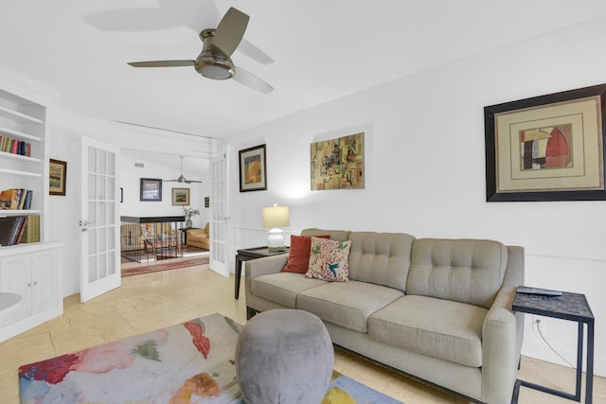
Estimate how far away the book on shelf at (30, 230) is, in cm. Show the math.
Edge pixels: (31, 214), (31, 243)
Physical span ≈ 30.7 cm
Apparent span = 243 - 214 = 29 px
Focal length ≈ 290 px
Depth = focal length * physical span / apparent span = 290 * 30.7 / 29 = 307.0 cm
